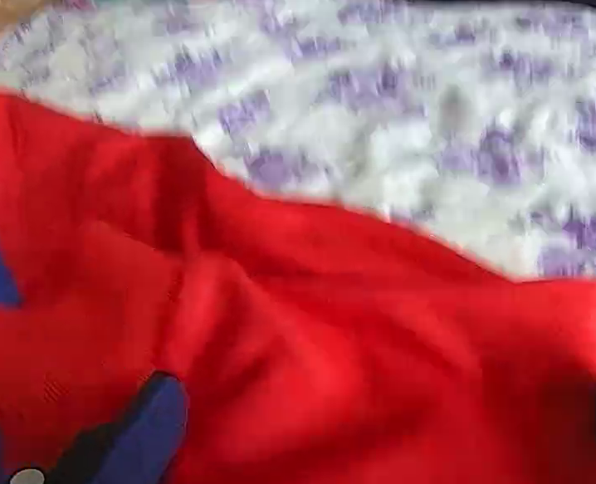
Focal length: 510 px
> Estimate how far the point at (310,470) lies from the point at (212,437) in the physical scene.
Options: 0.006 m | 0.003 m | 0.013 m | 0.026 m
0.026 m
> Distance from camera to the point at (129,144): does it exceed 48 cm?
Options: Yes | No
No
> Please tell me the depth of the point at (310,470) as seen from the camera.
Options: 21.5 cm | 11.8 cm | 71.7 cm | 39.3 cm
11.8 cm
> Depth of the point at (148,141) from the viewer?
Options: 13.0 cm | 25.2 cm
25.2 cm
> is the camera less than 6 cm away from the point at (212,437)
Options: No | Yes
No
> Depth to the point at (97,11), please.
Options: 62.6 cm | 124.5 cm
62.6 cm
